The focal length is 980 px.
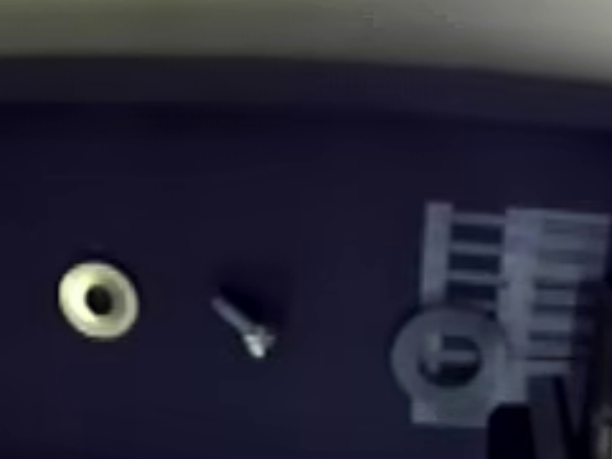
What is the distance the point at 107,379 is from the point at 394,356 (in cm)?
6.4

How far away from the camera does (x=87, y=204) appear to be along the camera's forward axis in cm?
19.5

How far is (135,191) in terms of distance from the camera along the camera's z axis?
0.632 ft

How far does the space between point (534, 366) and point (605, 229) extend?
0.033 meters

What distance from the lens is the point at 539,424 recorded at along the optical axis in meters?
0.153

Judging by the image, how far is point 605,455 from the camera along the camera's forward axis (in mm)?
185

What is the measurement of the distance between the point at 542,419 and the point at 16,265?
0.115 m

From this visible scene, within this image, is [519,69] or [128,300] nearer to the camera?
[519,69]

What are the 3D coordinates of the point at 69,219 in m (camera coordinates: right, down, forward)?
(-0.049, -0.003, 0.197)

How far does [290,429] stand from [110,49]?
0.291 ft

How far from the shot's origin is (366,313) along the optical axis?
19.5cm

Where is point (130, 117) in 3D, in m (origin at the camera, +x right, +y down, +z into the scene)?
(-0.034, -0.022, 0.188)

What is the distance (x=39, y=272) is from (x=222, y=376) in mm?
45

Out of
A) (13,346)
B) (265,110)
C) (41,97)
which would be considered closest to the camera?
(41,97)

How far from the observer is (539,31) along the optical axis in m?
0.176

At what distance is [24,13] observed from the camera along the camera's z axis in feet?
0.620

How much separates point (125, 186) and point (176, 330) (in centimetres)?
3.3

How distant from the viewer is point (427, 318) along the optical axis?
19.2 centimetres

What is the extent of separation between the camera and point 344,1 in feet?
0.589

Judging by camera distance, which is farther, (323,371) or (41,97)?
(323,371)

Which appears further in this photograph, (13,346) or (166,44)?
(13,346)

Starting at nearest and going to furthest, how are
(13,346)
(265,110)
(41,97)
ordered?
(41,97) → (265,110) → (13,346)

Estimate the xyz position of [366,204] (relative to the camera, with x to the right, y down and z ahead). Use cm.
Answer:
(1.2, -0.5, 18.7)
